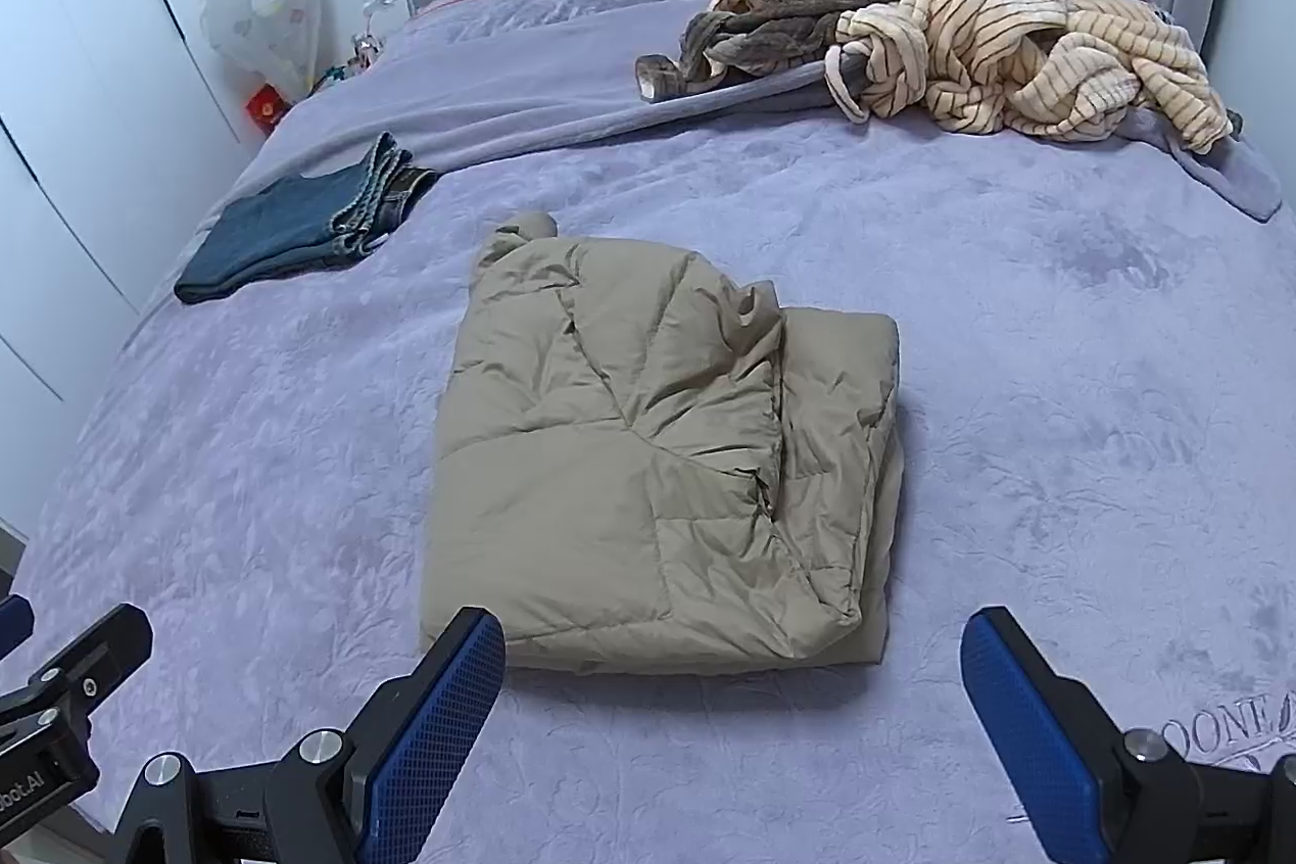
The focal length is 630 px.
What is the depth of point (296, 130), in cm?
93.5
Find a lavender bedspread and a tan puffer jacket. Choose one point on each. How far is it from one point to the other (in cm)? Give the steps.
Lavender bedspread: at (1163, 447), depth ≈ 40.8 cm
Tan puffer jacket: at (670, 457), depth ≈ 34.2 cm
Gap across the image ≈ 37.3 cm
Depth gap = 40.8 - 34.2 = 6.6 cm
Straight-line distance = sqrt(gap across the image^2 + depth gap^2) = sqrt(37.3^2 + 6.6^2) = 37.9 cm
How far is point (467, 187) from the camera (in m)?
0.72
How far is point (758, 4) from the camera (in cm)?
67.1
